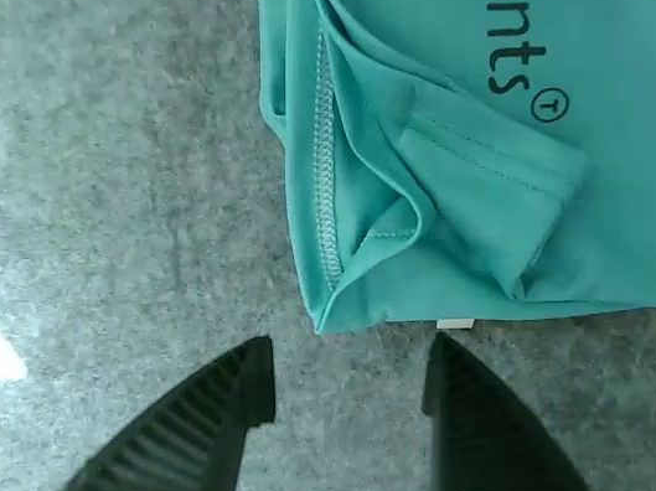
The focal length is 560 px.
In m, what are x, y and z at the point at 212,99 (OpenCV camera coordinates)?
(-0.045, -0.057, 0.218)

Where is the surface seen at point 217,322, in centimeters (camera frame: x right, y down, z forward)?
(-4.6, 3.2, 23.2)

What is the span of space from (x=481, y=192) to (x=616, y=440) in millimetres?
130

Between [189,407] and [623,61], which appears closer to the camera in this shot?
[189,407]

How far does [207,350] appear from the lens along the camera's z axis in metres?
0.234

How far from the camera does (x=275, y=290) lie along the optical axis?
0.753 ft

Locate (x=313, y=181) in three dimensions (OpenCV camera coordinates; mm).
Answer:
(-5, -22, 193)

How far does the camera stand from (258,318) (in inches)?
9.11

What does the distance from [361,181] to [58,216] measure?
127 mm

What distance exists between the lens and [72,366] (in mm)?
236

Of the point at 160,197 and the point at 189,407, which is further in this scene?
the point at 160,197

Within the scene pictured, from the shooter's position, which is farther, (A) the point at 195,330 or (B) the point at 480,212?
(A) the point at 195,330

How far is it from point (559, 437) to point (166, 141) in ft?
0.661

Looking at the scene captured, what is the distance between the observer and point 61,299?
0.232 m

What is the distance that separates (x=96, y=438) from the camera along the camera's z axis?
0.241m

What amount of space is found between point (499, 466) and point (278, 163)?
15.6 centimetres

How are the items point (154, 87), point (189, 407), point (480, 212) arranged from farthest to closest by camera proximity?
point (154, 87), point (480, 212), point (189, 407)

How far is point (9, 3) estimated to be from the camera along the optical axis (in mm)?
216

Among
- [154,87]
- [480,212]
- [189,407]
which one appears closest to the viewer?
[189,407]

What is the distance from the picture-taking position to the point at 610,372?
0.232 metres

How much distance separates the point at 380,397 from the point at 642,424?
108 mm

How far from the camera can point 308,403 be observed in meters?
0.237
